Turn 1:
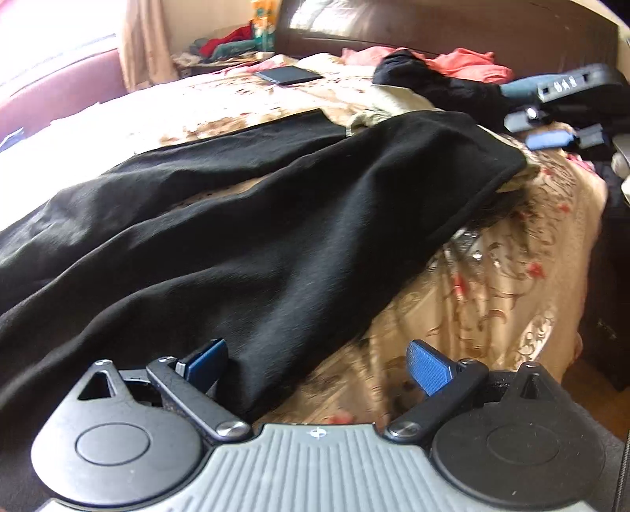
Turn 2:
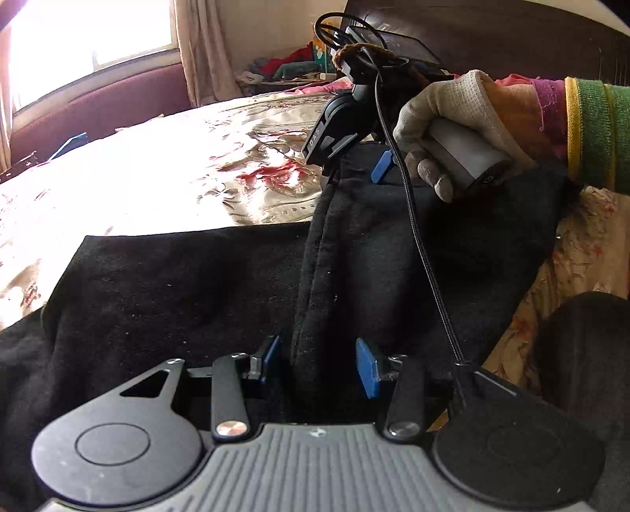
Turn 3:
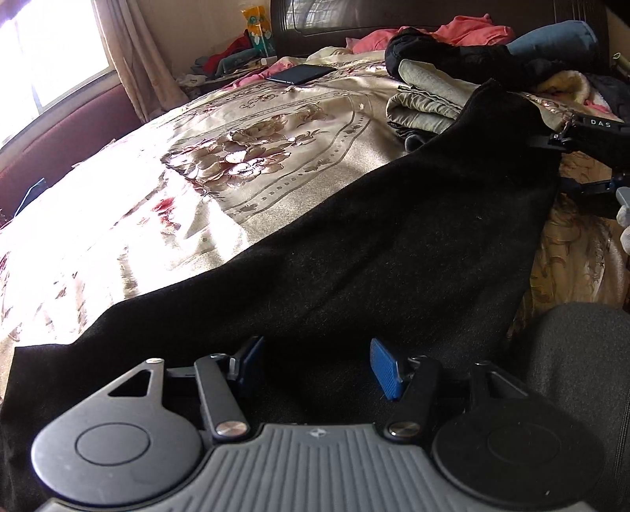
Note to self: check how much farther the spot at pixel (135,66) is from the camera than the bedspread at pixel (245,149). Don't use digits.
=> Ninety-one centimetres
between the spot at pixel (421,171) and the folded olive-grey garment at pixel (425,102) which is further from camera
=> The folded olive-grey garment at pixel (425,102)
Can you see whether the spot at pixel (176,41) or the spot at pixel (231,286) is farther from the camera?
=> The spot at pixel (176,41)
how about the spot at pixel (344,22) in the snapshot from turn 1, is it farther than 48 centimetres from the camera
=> Yes
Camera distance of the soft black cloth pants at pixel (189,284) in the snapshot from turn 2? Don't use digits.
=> Eighteen centimetres
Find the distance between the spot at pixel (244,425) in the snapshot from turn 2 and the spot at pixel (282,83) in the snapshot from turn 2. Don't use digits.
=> One hundred eighty-four centimetres
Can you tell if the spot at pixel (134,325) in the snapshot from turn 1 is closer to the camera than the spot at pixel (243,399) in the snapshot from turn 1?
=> No
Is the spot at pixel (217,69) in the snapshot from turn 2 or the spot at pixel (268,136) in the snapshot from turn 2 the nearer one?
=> The spot at pixel (268,136) in the snapshot from turn 2
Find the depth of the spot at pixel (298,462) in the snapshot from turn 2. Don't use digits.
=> Five centimetres
